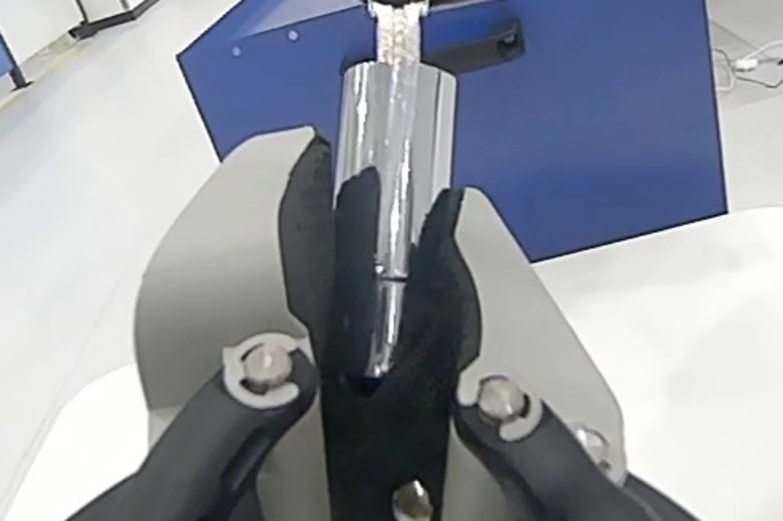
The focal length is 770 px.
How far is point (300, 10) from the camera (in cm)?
66.1
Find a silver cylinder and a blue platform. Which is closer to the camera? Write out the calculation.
Silver cylinder: pixel (394, 133), depth ≈ 12.2 cm
Blue platform: pixel (594, 139), depth ≈ 60.1 cm
Depths: 12.2 < 60.1
Closer to the camera: silver cylinder
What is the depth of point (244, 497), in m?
0.080
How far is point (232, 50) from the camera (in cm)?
61.5
